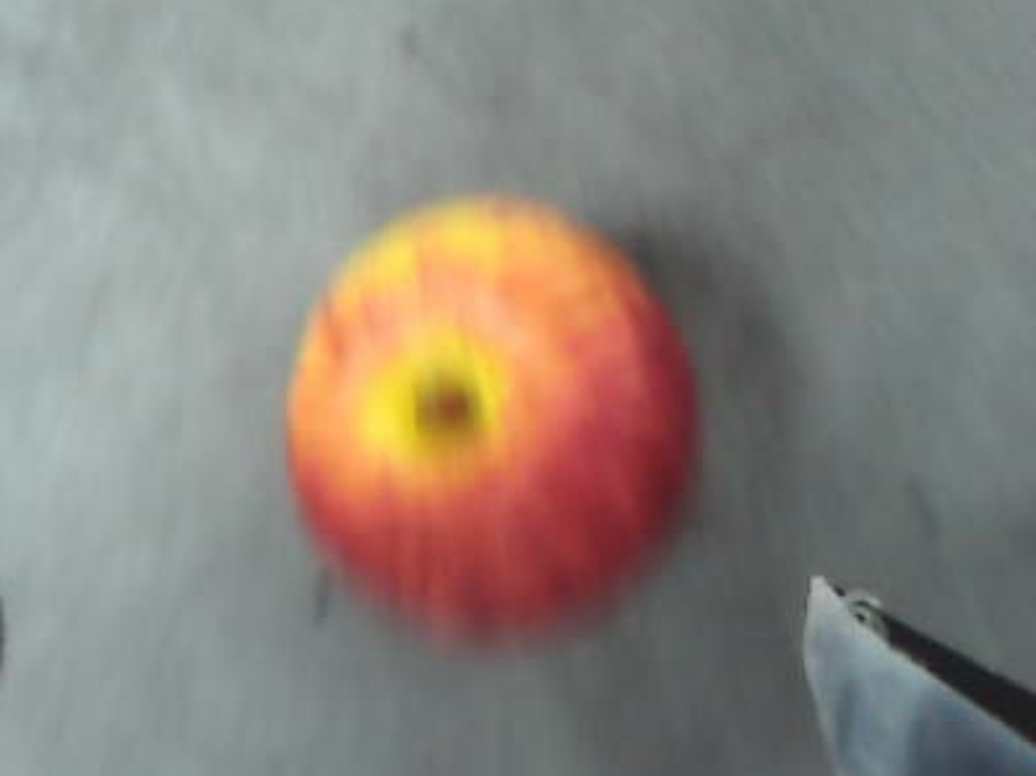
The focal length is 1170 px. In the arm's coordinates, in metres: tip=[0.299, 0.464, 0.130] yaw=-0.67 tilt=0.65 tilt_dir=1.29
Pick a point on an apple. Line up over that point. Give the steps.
Apple: at (495, 438)
Spot straight below the gripper: (524, 623)
Error right in the picture ≈ -0.002 m
Error up in the picture ≈ 0.027 m
Picture right, in the arm's axes = (cos(yaw), sin(yaw)) = (cos(-0.67), sin(-0.67)) = (0.784, -0.621)
Picture up, in the arm's axes = (-sin(yaw), cos(yaw)) = (0.621, 0.784)
Move = error right × picture right + error up × picture up = -0.002 × (0.784, -0.621) + 0.027 × (0.621, 0.784) = (0.015, 0.022) m
Target = tip + move = (0.299, 0.464) + (0.015, 0.022) = (0.314, 0.486) m
Distance to move = √(0.015² + 0.022²) = 0.027 m
Lined up before moving (within 0.02 m)? 0.027 ≥ 0.02, so no
